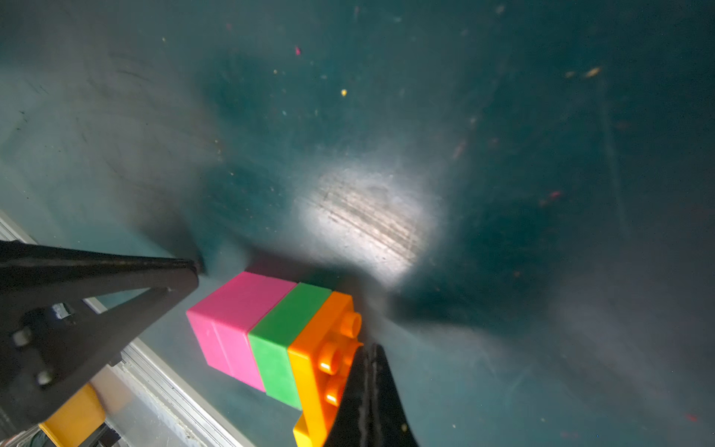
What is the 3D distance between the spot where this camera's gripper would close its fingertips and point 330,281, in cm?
3.6

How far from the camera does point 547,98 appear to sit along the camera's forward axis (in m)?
0.064

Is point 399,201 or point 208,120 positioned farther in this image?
point 208,120

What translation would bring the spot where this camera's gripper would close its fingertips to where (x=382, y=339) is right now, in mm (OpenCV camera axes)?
(10, 0, 21)

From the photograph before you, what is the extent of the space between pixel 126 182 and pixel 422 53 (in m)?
0.194

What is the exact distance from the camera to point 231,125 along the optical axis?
0.362 feet

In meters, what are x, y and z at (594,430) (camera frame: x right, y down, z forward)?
(0.084, 0.070, 0.089)

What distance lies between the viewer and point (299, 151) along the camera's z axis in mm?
100

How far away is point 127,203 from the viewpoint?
0.171 meters

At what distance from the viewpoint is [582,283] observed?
7.5 centimetres

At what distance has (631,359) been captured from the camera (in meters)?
0.077

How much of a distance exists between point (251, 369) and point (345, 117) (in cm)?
10.4

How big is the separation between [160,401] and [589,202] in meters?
0.437

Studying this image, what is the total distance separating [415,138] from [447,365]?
88 mm

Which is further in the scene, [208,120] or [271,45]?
[208,120]

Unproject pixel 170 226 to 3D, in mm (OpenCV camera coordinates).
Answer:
(-118, 3, 157)

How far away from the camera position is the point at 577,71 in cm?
6.0

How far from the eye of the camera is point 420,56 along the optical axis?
73 mm

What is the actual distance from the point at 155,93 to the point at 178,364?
23.0 centimetres

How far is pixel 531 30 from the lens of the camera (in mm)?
61

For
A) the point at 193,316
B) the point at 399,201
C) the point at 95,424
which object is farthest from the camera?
the point at 95,424

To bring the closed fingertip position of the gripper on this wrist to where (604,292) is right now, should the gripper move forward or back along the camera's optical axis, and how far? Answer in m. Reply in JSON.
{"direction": "back", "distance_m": 0.021}

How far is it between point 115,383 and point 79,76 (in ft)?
1.430

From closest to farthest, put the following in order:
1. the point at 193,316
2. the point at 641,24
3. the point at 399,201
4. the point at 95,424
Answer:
the point at 641,24
the point at 399,201
the point at 193,316
the point at 95,424

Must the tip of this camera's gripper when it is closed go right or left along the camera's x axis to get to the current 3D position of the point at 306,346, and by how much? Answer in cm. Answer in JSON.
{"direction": "left", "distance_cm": 1.9}

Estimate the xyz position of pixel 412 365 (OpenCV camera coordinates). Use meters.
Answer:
(0.025, 0.062, 0.114)

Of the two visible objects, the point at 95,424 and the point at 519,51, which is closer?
the point at 519,51
